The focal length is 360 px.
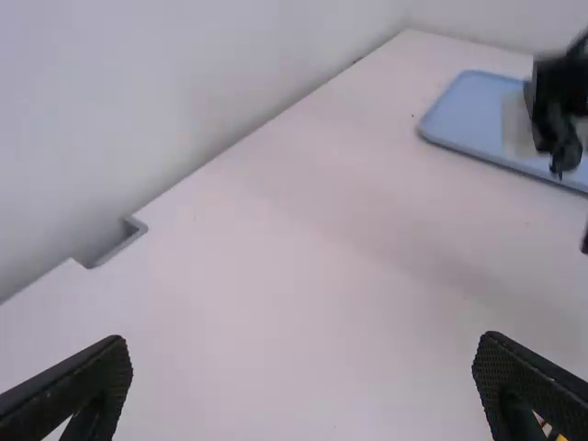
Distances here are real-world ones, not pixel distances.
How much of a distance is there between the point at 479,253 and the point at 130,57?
0.376 meters

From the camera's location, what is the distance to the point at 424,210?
0.389m

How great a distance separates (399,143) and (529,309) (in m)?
0.259

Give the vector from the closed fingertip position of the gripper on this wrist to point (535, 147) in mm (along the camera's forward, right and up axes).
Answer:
(85, 118, 73)

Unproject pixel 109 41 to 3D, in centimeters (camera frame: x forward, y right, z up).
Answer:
(30.3, -16.4, 15.6)

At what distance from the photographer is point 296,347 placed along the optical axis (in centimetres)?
27.4

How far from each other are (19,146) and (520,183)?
50.7cm

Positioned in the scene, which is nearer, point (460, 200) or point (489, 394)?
point (489, 394)

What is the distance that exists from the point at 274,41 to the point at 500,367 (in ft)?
1.613

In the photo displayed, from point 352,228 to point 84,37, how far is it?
0.938 ft

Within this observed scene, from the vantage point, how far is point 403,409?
0.245 metres

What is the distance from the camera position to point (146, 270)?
32.0 centimetres

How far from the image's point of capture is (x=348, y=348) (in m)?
0.275

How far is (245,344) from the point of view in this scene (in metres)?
0.275

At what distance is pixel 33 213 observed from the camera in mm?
306

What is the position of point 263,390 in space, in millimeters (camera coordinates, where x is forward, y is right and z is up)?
(251, -27, -117)

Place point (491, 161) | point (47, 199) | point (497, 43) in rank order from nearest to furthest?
point (47, 199) → point (491, 161) → point (497, 43)

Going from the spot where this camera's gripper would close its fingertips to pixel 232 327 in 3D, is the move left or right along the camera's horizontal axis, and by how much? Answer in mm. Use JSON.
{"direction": "left", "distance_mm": 55}

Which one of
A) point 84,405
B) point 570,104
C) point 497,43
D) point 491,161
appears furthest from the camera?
point 497,43

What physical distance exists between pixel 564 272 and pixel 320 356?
0.813 ft

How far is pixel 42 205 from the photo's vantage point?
310mm

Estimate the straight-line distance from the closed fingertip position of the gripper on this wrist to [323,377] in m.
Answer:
0.181

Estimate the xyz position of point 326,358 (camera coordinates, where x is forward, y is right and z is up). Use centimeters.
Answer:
(26.8, 1.8, -10.1)

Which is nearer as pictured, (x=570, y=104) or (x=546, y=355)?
(x=570, y=104)

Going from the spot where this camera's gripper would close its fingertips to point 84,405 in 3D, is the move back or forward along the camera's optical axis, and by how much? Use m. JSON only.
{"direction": "back", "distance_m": 0.018}

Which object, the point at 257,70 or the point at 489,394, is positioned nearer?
the point at 489,394

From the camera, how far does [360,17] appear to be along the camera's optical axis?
0.649m
